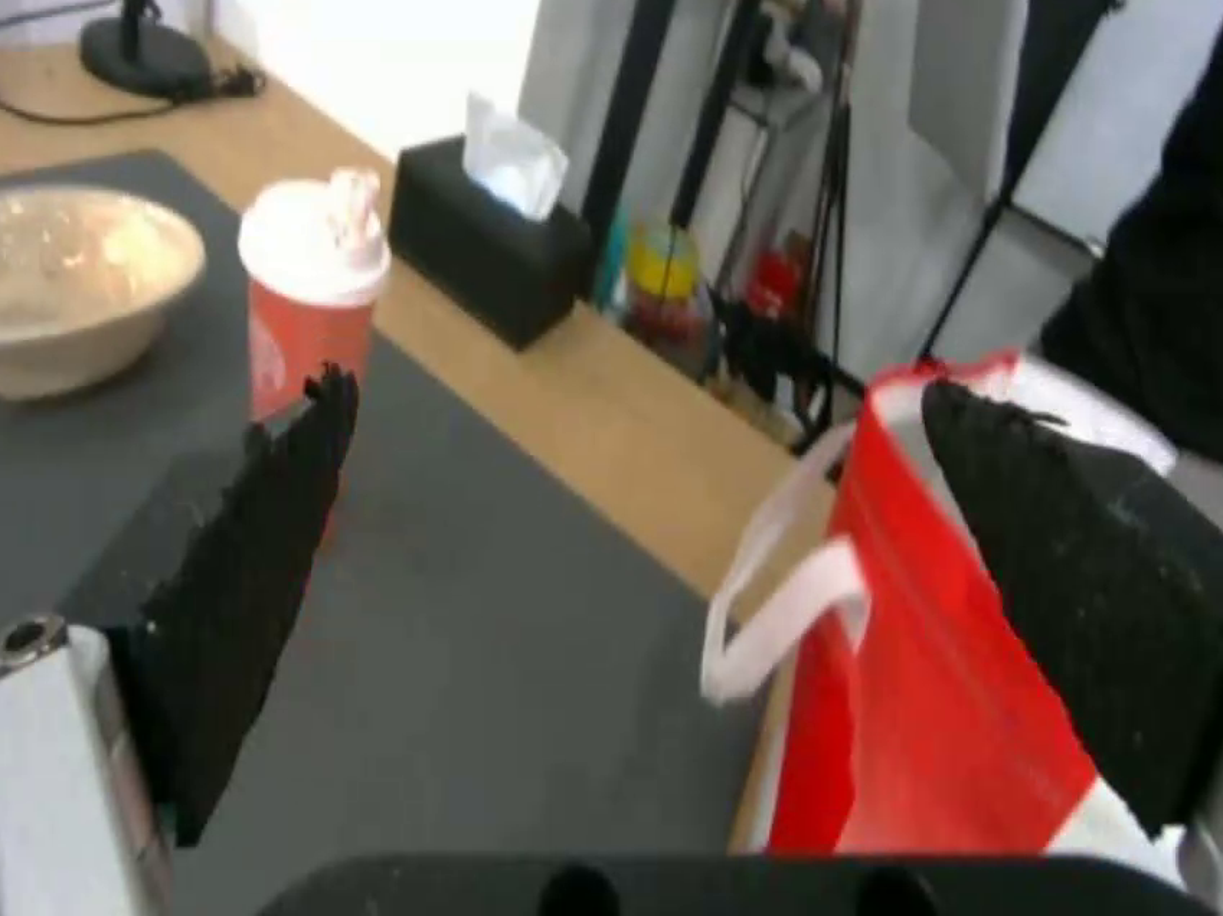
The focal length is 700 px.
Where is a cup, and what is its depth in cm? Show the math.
Pixel: (311, 241)
Edge pixels: (250, 299), (382, 288)
Size in pixels = sqrt((382 - 250)**2 + (299 - 288)**2) = 132 px
Real size ~ 7.6 cm
Distance = focal length * real size / size in pixels = 700 * 7.6 / 132 = 40.3 cm
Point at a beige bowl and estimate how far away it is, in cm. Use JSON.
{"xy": [42, 291], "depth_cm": 54.1}
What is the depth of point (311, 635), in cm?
47.1
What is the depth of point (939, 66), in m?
1.305
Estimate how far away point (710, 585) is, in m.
0.646
